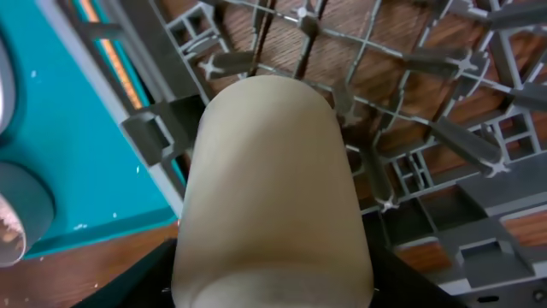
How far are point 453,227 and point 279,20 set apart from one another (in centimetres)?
18.8

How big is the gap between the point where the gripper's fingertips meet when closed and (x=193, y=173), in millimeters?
38

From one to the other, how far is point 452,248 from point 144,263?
0.577 ft

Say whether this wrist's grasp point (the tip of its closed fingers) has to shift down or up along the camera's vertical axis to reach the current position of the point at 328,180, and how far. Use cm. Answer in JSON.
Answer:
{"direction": "up", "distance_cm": 2.6}

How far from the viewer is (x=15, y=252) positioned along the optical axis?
30.0 centimetres

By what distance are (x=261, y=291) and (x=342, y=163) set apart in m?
0.049

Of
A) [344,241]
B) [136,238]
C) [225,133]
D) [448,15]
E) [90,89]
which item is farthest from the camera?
[136,238]

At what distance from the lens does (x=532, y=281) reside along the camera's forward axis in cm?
14.3

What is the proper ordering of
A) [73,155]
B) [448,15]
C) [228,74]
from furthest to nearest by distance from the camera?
1. [73,155]
2. [448,15]
3. [228,74]

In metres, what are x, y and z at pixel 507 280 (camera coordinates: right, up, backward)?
(0.125, -0.067, -0.145)

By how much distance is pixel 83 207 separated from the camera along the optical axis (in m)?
0.316

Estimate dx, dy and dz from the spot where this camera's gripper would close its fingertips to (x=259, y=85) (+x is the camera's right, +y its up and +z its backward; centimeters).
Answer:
(-0.4, 6.0, -1.0)

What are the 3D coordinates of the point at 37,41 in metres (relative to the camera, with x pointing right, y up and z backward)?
(-0.216, 0.103, -0.253)

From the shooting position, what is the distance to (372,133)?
220 millimetres

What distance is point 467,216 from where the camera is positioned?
0.182m

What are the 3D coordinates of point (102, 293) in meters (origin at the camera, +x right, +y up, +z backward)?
(-0.036, -0.030, -0.059)

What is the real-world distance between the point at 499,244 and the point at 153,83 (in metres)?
0.229

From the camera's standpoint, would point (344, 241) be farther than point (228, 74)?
No

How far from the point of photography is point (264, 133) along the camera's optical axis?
88 mm

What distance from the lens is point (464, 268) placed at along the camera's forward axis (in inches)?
6.28

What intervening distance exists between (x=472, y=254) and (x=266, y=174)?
0.156 meters

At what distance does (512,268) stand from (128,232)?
32.2 cm

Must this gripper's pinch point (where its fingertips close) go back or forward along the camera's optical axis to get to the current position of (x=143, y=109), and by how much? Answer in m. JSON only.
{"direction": "forward", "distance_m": 0.063}

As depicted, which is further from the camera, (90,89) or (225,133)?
(90,89)

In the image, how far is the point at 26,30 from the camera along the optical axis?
0.251m

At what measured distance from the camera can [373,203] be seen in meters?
0.226

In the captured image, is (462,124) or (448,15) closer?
(448,15)
